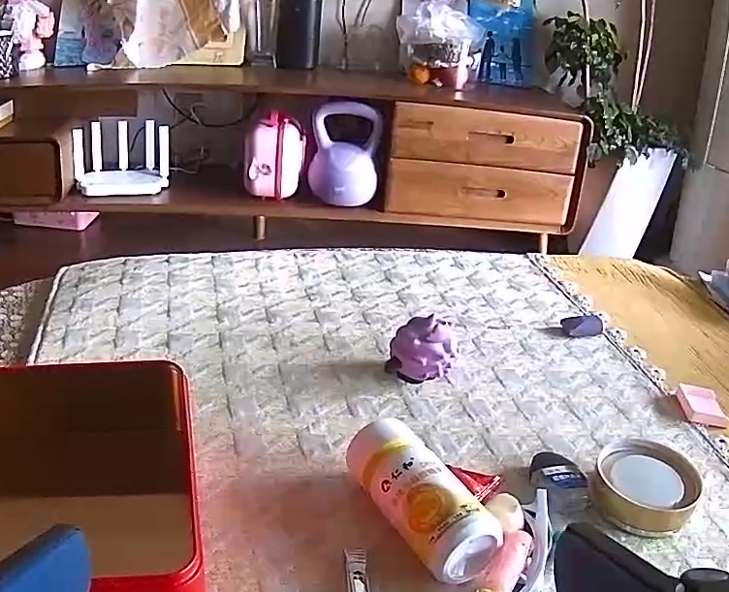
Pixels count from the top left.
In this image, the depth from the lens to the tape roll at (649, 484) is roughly 0.44 m.
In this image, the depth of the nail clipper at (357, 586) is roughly 0.37 m.
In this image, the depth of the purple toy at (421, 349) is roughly 0.54 m.
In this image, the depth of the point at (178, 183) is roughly 1.95 m.
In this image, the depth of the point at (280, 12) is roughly 1.87 m.
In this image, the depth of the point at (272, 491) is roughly 0.44 m.
